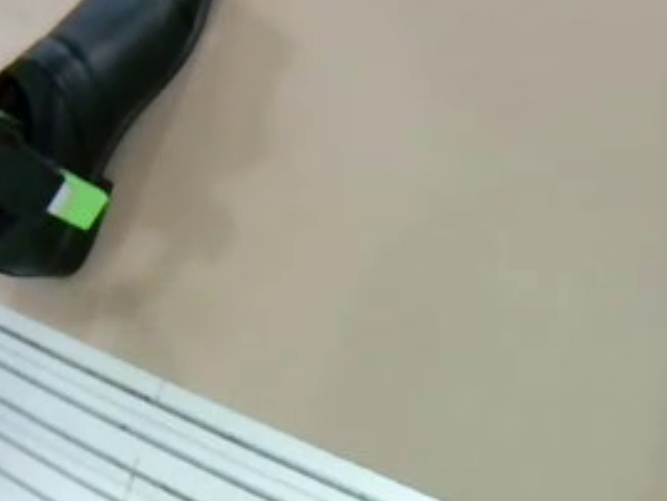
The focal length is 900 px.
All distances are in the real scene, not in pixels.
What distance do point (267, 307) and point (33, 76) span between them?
204 mm

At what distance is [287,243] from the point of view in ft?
1.761

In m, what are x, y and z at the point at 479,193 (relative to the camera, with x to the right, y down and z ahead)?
(0.078, -0.032, 0.491)

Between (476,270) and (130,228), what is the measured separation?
0.775 feet

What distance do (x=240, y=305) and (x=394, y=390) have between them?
0.112 meters

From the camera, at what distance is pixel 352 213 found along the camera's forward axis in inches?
20.56

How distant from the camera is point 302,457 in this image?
0.657m

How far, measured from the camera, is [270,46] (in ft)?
1.856

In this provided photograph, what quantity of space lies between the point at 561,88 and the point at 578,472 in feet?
0.680

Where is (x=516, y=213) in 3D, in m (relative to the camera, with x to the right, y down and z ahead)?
(0.097, -0.021, 0.480)

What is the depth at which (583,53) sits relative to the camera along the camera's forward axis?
1.571 feet

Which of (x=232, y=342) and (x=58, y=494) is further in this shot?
(x=58, y=494)

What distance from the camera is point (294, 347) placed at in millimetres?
523

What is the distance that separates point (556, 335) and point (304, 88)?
0.215m

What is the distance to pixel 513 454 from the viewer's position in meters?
0.459

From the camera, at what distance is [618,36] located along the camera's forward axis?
0.472 metres

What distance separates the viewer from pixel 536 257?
47.2 cm

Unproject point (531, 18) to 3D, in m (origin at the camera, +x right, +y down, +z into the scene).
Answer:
(0.107, -0.133, 0.495)

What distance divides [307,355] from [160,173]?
0.162 m
